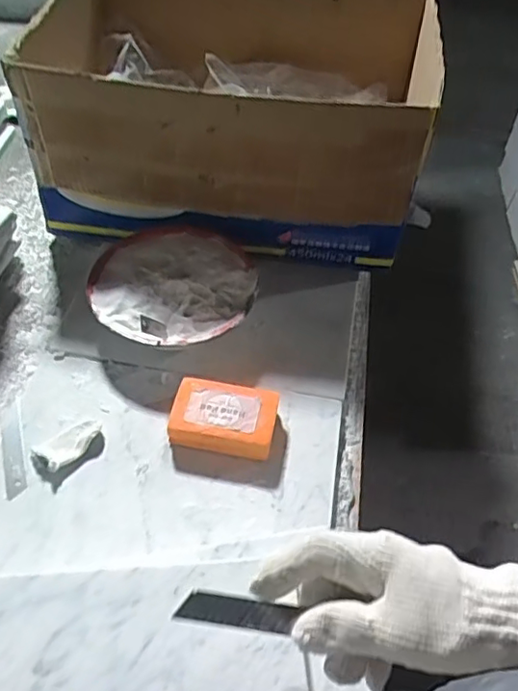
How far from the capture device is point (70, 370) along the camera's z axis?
607 millimetres

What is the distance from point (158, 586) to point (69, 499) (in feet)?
0.491

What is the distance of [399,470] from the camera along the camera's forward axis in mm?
1475

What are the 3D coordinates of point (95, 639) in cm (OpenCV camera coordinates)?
(-10.5, 19.0, 38.4)

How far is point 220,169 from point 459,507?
3.764ft

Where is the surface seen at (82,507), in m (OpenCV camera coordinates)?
(-0.151, 0.139, 0.513)

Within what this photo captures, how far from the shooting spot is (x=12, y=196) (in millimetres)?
825

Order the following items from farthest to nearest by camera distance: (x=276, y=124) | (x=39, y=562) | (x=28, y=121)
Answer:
(x=28, y=121)
(x=276, y=124)
(x=39, y=562)

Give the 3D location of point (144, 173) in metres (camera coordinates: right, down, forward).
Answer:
(-0.120, -0.181, 0.650)

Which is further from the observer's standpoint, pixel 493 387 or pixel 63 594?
pixel 493 387

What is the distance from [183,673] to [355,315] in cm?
42.0

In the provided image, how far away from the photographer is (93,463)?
1.770 feet

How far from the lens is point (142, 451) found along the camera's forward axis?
550 mm

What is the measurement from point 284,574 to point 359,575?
4.4 centimetres

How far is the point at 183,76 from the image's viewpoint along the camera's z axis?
844mm

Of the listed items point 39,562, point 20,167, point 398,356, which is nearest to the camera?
point 39,562

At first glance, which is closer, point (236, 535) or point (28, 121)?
point (236, 535)

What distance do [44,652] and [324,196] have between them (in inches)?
18.84

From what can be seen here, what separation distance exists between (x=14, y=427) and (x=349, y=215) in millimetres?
398

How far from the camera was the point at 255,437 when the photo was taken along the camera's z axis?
532mm

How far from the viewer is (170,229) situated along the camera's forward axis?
2.239 feet

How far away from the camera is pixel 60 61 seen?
675mm

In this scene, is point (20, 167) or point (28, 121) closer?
point (28, 121)
